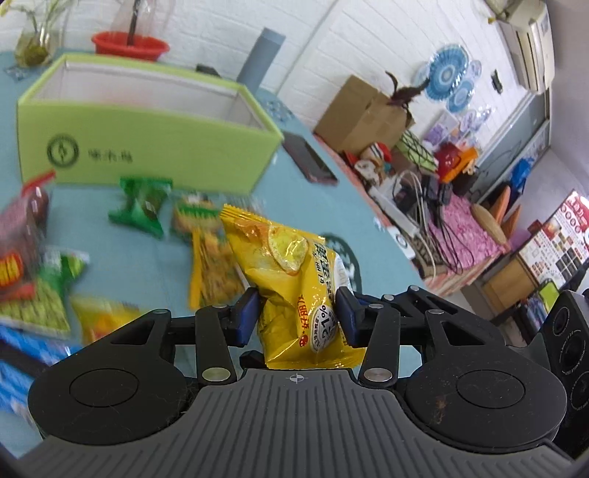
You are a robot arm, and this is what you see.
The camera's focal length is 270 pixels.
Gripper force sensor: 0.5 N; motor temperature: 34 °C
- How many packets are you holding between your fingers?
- I am holding one packet.
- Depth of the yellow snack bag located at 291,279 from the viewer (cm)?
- 13.1cm.
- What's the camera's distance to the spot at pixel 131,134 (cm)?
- 20.0cm.
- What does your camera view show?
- A black gripper holds a shiny yellow packet above a blue table with other packets and an open light green box, with a cluttered room behind.
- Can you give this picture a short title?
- Gripper Holding a Yellow Packet
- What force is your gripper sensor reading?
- 0.5 N
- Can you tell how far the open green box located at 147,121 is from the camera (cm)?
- 19.9cm.
